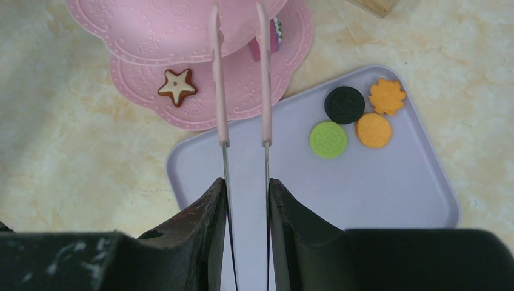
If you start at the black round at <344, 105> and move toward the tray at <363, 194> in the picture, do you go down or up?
Down.
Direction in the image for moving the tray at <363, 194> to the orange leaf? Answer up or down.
Up.
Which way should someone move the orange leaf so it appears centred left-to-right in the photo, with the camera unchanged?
Left.
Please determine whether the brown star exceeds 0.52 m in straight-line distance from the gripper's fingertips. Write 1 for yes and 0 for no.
0
